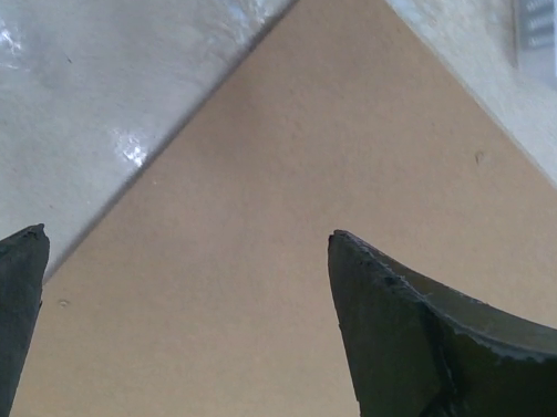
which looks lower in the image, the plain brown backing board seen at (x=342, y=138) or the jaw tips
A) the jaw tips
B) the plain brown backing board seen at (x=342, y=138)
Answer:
A
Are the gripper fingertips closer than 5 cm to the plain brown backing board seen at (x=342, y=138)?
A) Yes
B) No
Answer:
B
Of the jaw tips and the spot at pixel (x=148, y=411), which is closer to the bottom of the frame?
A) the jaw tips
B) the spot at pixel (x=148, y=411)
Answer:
B
